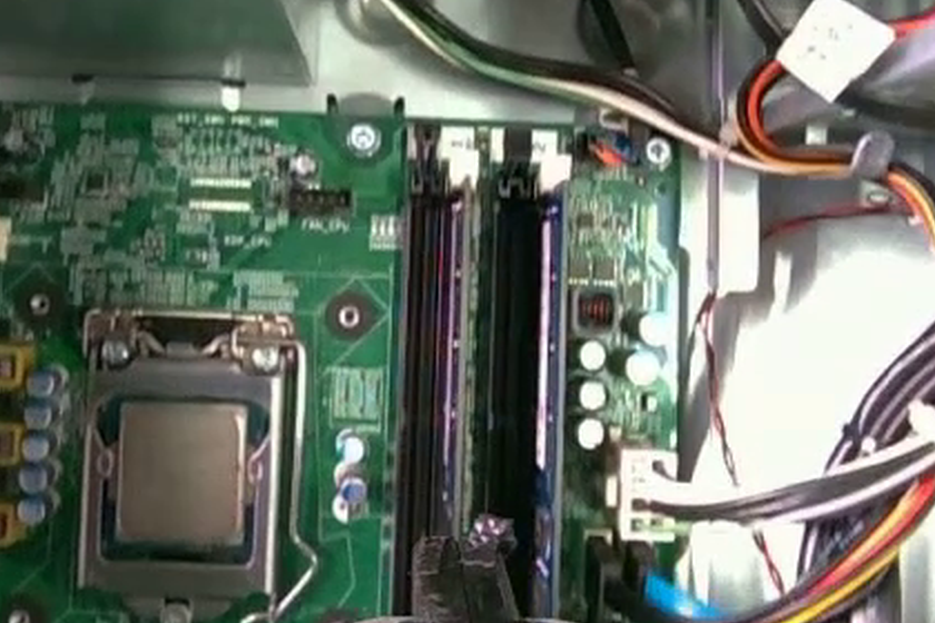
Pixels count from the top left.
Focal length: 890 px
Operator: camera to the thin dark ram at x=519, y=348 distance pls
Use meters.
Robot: About 0.206 m
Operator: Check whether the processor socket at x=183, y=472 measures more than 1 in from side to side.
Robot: Yes
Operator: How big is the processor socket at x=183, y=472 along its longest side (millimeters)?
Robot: About 67 mm
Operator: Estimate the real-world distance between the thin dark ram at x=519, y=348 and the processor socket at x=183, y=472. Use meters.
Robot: About 0.084 m
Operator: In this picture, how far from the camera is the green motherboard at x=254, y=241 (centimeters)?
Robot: About 21.5 cm
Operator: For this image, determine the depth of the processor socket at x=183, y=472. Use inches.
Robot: About 8.1 in
